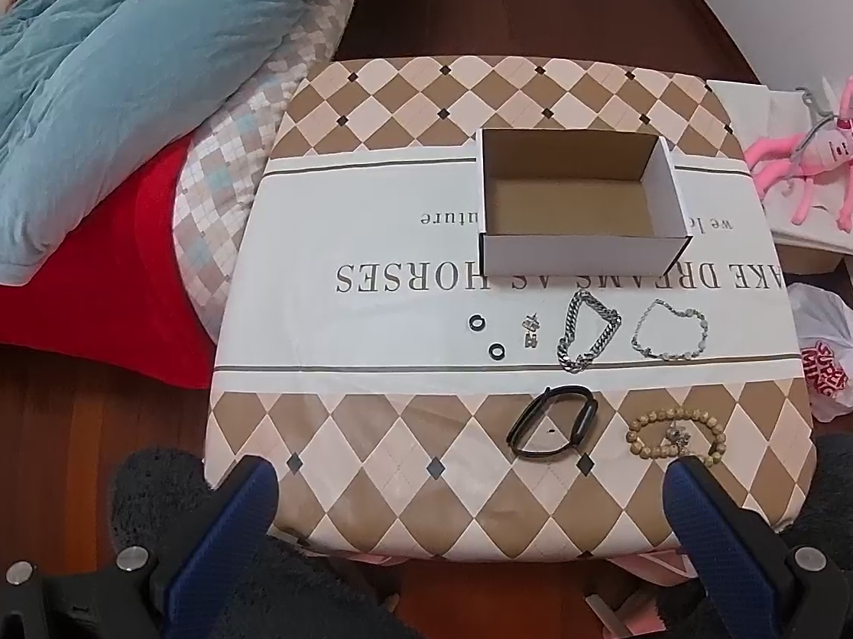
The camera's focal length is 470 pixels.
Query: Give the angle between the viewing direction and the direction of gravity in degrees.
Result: About 23°
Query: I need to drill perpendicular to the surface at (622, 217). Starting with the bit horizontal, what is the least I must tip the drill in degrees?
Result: About 89°
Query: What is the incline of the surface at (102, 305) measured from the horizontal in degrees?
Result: About 74°
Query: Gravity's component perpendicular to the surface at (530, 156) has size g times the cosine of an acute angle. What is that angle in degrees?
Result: About 87°
